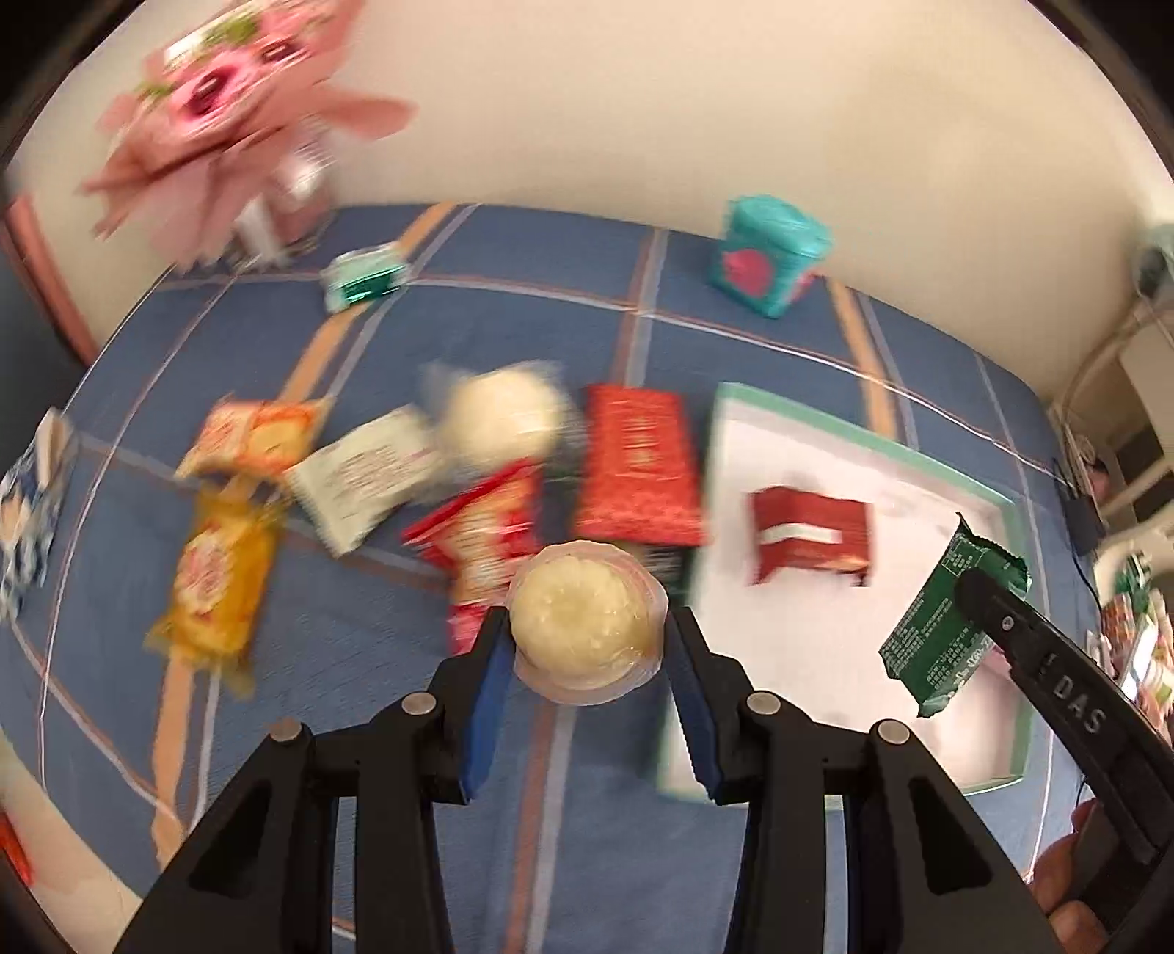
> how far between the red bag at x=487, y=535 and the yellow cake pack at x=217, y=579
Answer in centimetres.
~14 centimetres
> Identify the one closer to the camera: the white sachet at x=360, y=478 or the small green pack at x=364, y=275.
I'd say the white sachet.
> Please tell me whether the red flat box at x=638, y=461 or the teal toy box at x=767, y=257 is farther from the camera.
It's the teal toy box.
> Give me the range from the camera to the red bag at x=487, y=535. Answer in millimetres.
191 millimetres, roughly.
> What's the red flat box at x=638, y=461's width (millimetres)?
It's about 60 millimetres across.
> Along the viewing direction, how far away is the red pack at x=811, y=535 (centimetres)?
I'd estimate 22 centimetres.
